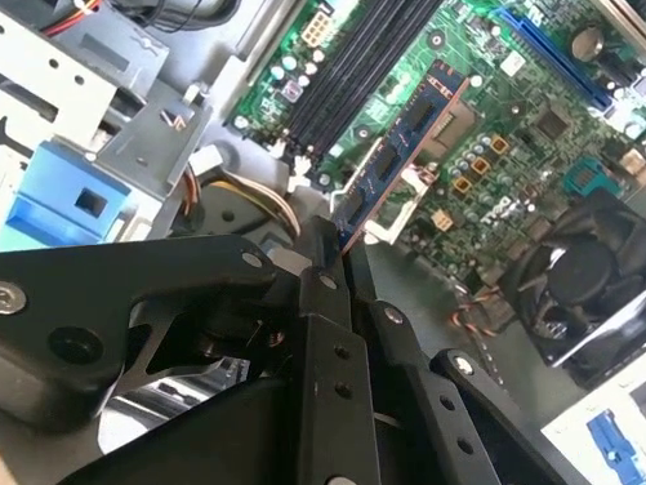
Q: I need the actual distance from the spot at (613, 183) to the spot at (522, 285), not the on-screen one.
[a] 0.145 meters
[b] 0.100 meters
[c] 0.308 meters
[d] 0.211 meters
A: b
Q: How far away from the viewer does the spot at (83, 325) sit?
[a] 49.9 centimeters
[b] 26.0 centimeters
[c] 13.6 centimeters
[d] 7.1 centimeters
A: d
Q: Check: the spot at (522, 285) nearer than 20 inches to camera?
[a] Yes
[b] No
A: a
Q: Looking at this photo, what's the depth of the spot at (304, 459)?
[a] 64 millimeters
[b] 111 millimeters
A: a
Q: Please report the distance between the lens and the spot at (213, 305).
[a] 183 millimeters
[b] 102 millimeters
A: b
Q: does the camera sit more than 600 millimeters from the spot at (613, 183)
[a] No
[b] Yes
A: a
